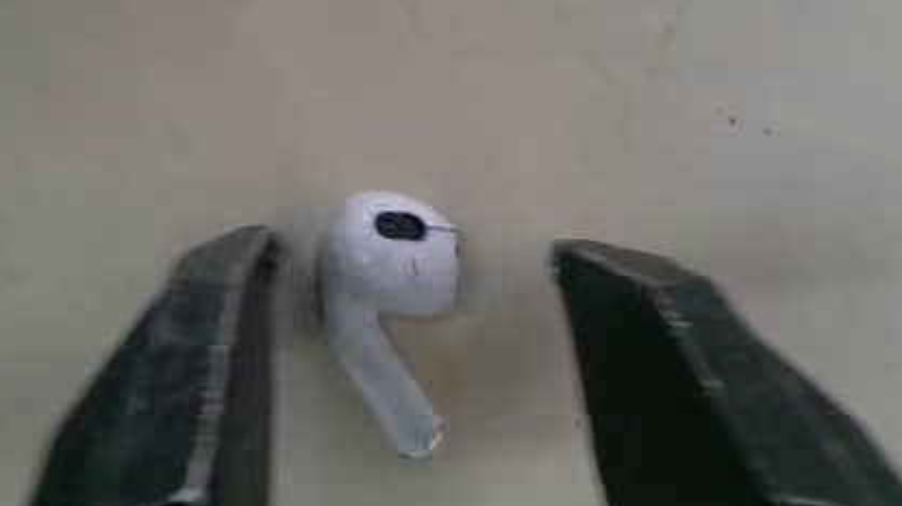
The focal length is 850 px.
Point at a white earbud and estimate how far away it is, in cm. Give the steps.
Position in the image: (390, 253)
Endpoints: (387, 194), (387, 433)
Apparent span = 433 − 194 = 239 px
Physical span ≈ 2.8 cm
Depth = focal length × physical span / apparent span = 850 × 2.8 / 239 = 10.0 cm
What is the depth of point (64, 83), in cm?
10.2
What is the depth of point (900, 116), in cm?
10.5
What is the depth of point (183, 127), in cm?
10.2
